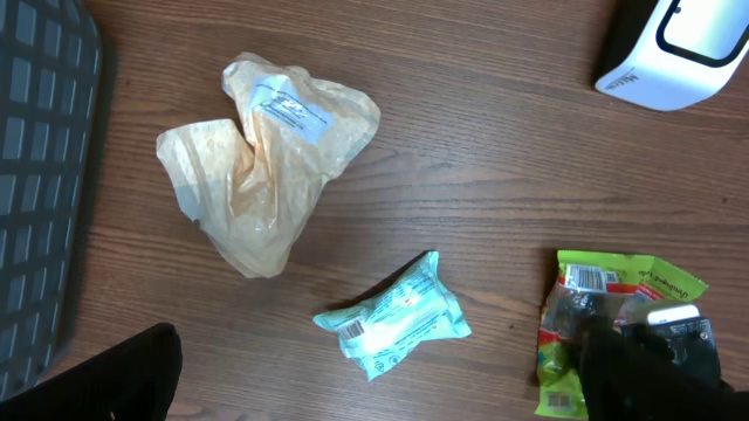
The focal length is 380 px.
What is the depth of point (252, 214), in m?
0.315
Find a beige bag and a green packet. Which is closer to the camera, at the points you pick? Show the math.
Beige bag: pixel (248, 188), depth ≈ 30.8 cm
Green packet: pixel (606, 282), depth ≈ 36.8 cm
Compare the depths: 30.8 < 36.8
Answer: beige bag
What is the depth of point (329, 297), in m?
0.376
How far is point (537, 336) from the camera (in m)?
0.392
